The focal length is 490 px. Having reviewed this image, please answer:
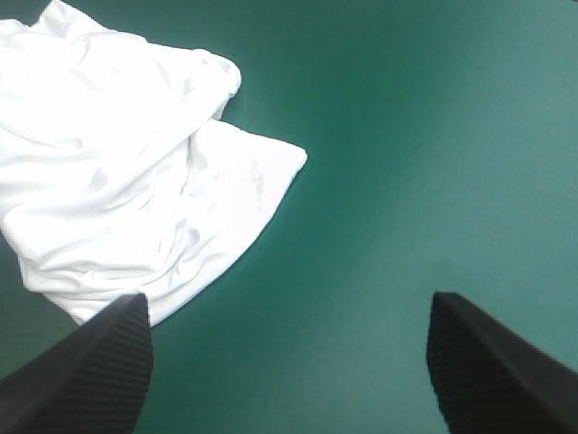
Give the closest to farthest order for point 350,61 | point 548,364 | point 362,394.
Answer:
point 548,364
point 362,394
point 350,61

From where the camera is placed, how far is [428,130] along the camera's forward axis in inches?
15.30

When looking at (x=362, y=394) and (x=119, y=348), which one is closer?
(x=119, y=348)

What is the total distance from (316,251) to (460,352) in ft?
0.81

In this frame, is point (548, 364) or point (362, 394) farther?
point (362, 394)

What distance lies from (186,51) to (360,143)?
166mm

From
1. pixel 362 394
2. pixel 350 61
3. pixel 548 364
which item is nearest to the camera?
pixel 548 364

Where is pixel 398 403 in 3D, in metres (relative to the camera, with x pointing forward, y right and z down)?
(0.300, 0.064, 0.110)

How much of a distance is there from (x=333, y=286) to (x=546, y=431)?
265 mm

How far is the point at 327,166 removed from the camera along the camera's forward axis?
0.38 m

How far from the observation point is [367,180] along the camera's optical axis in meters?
0.37

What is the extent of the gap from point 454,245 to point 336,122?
0.442 ft

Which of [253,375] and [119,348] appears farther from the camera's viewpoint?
[253,375]

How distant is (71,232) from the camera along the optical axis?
33.5 centimetres

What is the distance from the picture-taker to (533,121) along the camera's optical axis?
0.38 metres

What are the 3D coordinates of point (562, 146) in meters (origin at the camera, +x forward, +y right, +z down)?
(0.369, 0.201, -0.052)

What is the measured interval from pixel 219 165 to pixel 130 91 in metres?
0.10

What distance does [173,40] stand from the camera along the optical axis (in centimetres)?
46.5

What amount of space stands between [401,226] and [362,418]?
13.0 cm

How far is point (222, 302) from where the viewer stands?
34.0cm

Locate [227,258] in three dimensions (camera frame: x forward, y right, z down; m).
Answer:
(0.347, -0.043, 0.029)

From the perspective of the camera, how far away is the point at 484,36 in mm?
428

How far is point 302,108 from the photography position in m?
0.41
